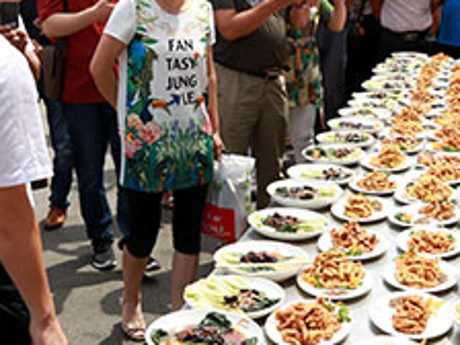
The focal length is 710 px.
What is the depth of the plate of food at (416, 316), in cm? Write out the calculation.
Opposite edges: (372, 307), (453, 323)
Actual size: about 26.1 cm
Apparent size = sqrt((453 - 372)^2 + (323 - 307)^2) = 83 px
Distance = focal length * actual size / apparent size = 710 * 26.1 / 83 = 223.3 cm
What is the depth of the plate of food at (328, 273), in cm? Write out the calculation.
Opposite edges: (296, 278), (370, 285)
Actual size: about 25.7 cm
Apparent size = sqrt((370 - 296)^2 + (285 - 278)^2) = 74 px
Distance = focal length * actual size / apparent size = 710 * 25.7 / 74 = 246.6 cm
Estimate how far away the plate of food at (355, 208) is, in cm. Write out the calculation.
Opposite edges: (331, 206), (387, 212)
Actual size: about 24.8 cm
Apparent size = sqrt((387 - 331)^2 + (212 - 206)^2) = 56 px
Distance = focal length * actual size / apparent size = 710 * 24.8 / 56 = 314.4 cm
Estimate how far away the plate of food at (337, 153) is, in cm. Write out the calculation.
Opposite edges: (303, 151), (363, 156)
Actual size: about 33.9 cm
Apparent size = sqrt((363 - 303)^2 + (156 - 151)^2) = 60 px
Distance = focal length * actual size / apparent size = 710 * 33.9 / 60 = 401.1 cm
